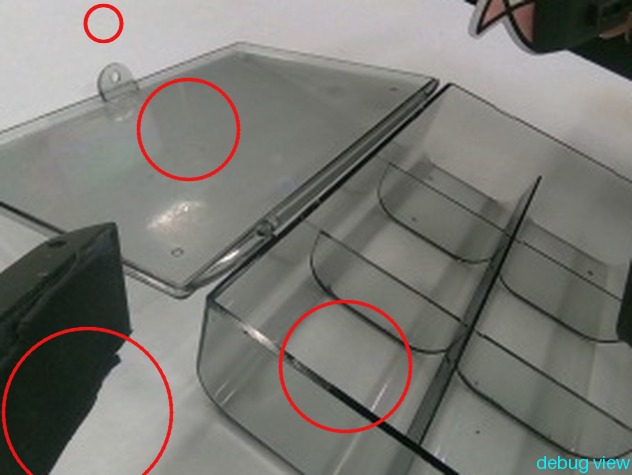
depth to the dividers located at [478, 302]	18.5 cm
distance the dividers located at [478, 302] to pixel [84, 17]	26.0 cm
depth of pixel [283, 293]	18.1 cm
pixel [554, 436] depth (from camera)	16.9 cm
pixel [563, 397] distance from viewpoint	18.2 cm
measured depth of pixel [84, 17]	28.2 cm
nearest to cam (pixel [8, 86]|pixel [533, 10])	pixel [533, 10]
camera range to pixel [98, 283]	7.5 cm
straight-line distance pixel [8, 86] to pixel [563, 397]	26.3 cm
